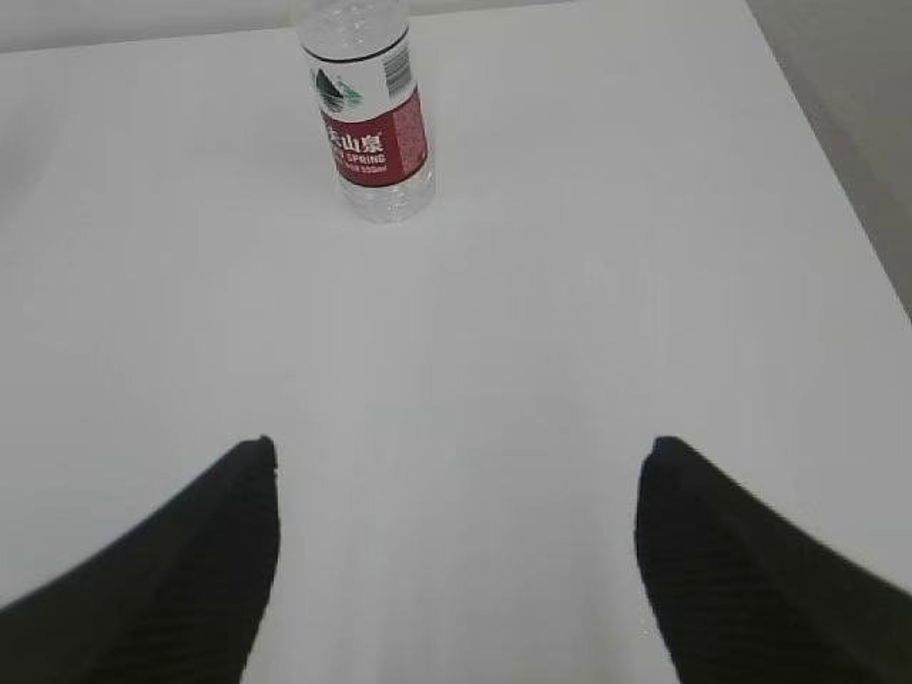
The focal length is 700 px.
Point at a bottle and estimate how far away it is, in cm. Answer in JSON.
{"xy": [366, 116], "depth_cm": 38.1}
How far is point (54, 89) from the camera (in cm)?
53.0
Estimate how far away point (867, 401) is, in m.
0.350
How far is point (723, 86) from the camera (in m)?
0.492
